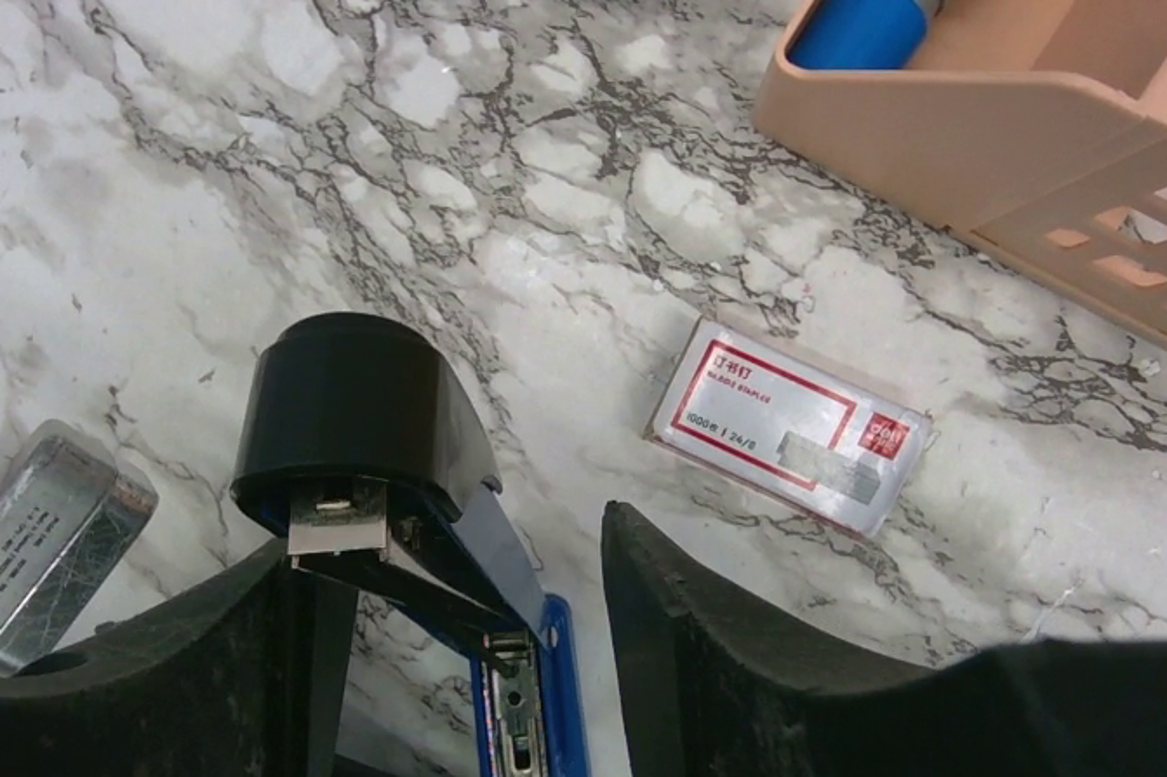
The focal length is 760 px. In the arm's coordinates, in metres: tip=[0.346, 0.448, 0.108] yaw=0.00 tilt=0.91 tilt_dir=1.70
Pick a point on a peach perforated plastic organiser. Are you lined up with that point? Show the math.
Peach perforated plastic organiser: at (1040, 139)
Spot straight below the gripper: (478, 516)
Offset right in the picture ≈ 0.111 m
Offset up in the picture ≈ 0.074 m
Picture right, in the arm's axes = (cos(yaw), sin(yaw)) = (cos(0.00), sin(0.00)) = (1.000, 0.000)
Picture up, in the arm's axes = (-sin(yaw), cos(yaw)) = (0.000, 1.000)
Move = offset right × picture right + offset up × picture up = 0.111 × (1.000, 0.000) + 0.074 × (0.000, 1.000) = (0.111, 0.074) m
Goal = tip + move = (0.346, 0.448) + (0.111, 0.074) = (0.457, 0.522) m
Length of the move = √(0.111² + 0.074²) = 0.133 m
Lined up (within 0.02 m)? 0.133 ≥ 0.02, so no
